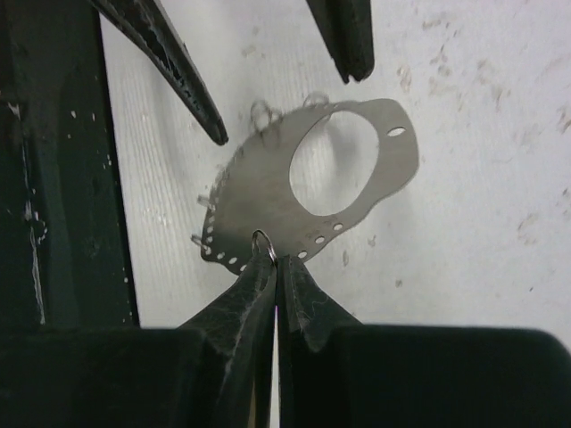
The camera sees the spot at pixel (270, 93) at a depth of 29.6 centimeters.
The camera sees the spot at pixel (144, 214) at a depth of 28.6 centimeters.
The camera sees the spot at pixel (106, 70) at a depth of 29.1 centimeters.
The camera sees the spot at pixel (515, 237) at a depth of 30.0 centimeters.
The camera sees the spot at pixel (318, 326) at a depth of 7.8 centimeters.
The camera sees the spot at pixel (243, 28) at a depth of 29.7 centimeters.
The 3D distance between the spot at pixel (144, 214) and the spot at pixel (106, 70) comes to 11.4 centimeters.
